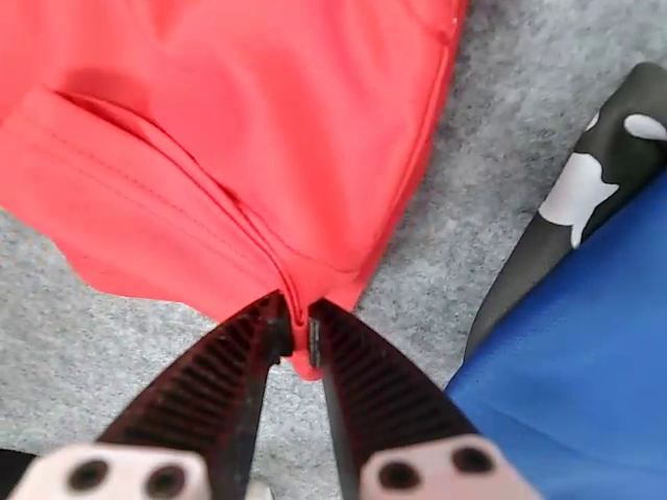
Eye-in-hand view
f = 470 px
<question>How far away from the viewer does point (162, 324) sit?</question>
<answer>0.206 metres or so.</answer>
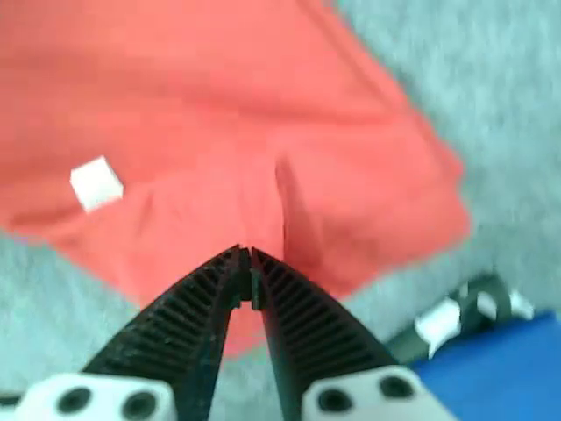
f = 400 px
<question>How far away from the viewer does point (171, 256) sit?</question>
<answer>0.197 metres or so.</answer>
